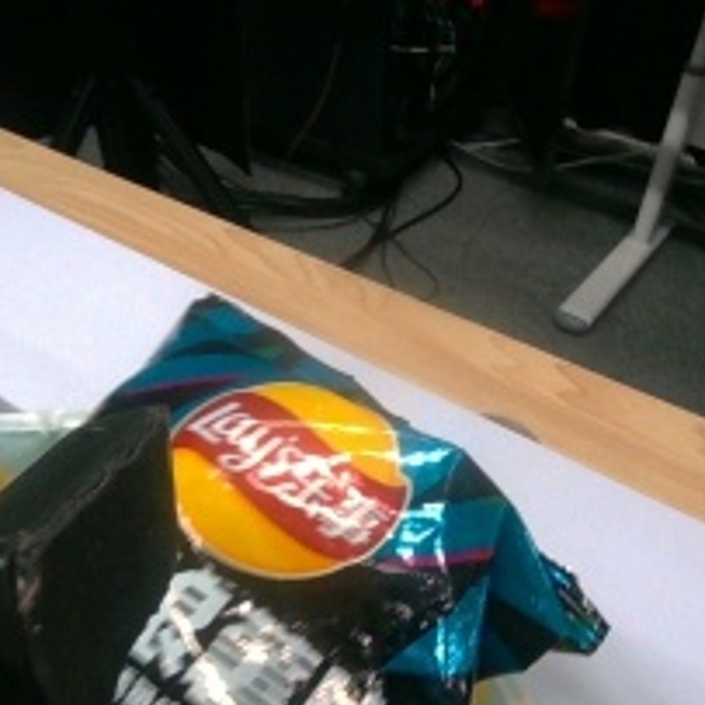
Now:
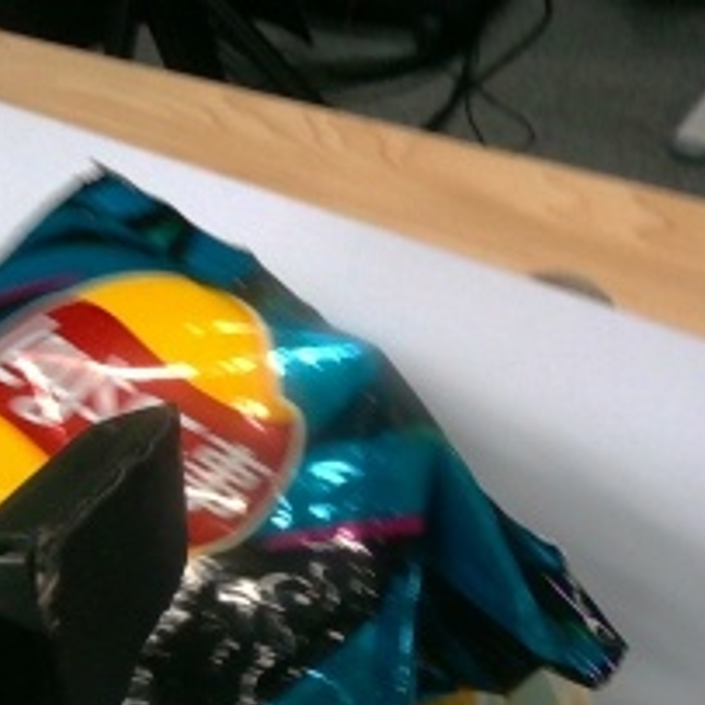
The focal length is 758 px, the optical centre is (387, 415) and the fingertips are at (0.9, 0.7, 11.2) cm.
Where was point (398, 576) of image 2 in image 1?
[473, 587]
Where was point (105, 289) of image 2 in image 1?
[266, 387]
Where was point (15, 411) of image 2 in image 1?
[221, 462]
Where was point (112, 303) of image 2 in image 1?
[280, 398]
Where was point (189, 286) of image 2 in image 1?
[333, 394]
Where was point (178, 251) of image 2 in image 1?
[288, 366]
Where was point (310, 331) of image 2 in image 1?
[415, 434]
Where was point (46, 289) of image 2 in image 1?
[217, 382]
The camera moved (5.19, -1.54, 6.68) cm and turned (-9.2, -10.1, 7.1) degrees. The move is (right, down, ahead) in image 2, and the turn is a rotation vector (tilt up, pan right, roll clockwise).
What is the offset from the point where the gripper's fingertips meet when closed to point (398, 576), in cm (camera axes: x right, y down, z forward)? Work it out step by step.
Same point in image 1: (473, 587)
Lens distortion: small
With the camera's turn undone = (473, 587) rotated by (9.2, 10.1, -7.1) degrees = (623, 446)
Disparity in x = 623 − 398 = 225 px
Pixels from centre = 623 − 387 = 236 px
Depth = (focal length × move right − pixels from centre × move ahead) ÷ disparity = (758 × 5.19 − 236 × 6.68) ÷ 225 = (3934.02 − 1576.48) ÷ 225 = 2357.54 ÷ 225 = 10.5 cm
Right of the camera = (x − centre x) × depth ÷ focal length = (398 − 387) × 10.5 ÷ 758 = 0.2 cm
Down from the camera = (y − centre y) × depth ÷ focal length = (576 − 415) × 10.5 ÷ 758 = 2.2 cm
Offset = (right, down, depth) − fingertips = (0.2, 2.2, 10.5) − (0.9, 0.7, 11.2) = (-0.7, 1.5, -0.7) cm
Between the fingers? maybe
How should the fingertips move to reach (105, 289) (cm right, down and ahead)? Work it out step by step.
Same point in image 1: (266, 387)
Lens distortion: small
With the camera's turn undone = (266, 387) rotated by (9.2, 10.1, -7.1) degrees = (390, 272)
Disparity in x = 390 − 105 = 285 px
Pixels from centre = 390 − 387 = 3 px
Depth = (focal length × move right − pixels from centre × move ahead) ÷ disparity = (758 × 5.19 − 3 × 6.68) ÷ 285 = (3934.02 − 20.04) ÷ 285 = 3913.98 ÷ 285 = 13.7 cm
Right of the camera = (x − centre x) × depth ÷ focal length = (105 − 387) × 13.7 ÷ 758 = -5.1 cm
Down from the camera = (y − centre y) × depth ÷ focal length = (289 − 415) × 13.7 ÷ 758 = -2.3 cm
Offset = (right, down, depth) − fingertips = (-5.1, -2.3, 13.7) − (0.9, 0.7, 11.2) = (-6.0, -3.0, 2.5) cm
Between the fingers? no
